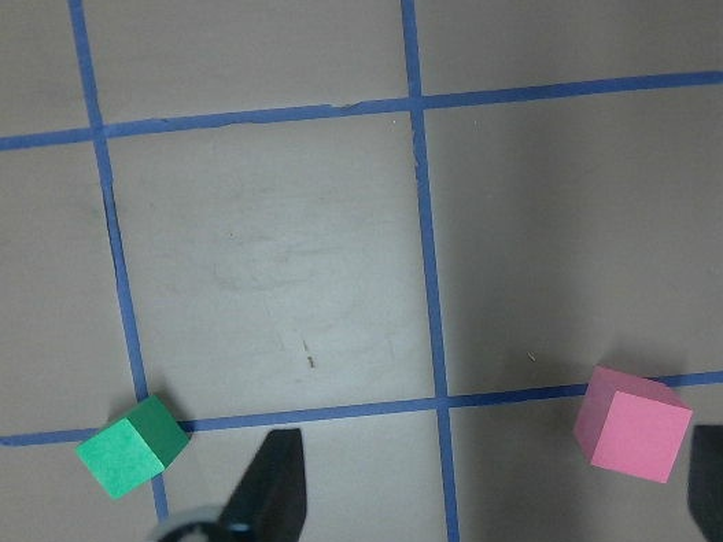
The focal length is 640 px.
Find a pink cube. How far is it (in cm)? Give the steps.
Pixel: (633, 421)
Edge pixels: (580, 411), (682, 440)
Span in pixels = sqrt((682 - 580)**2 + (440 - 411)**2) = 106 px
True span ~ 7.8 cm
Depth = focal length * true span / span in pixels = 640 * 7.8 / 106 = 47.1 cm
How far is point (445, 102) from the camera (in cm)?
48.4
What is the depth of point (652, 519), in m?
0.537
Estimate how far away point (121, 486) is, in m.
0.485
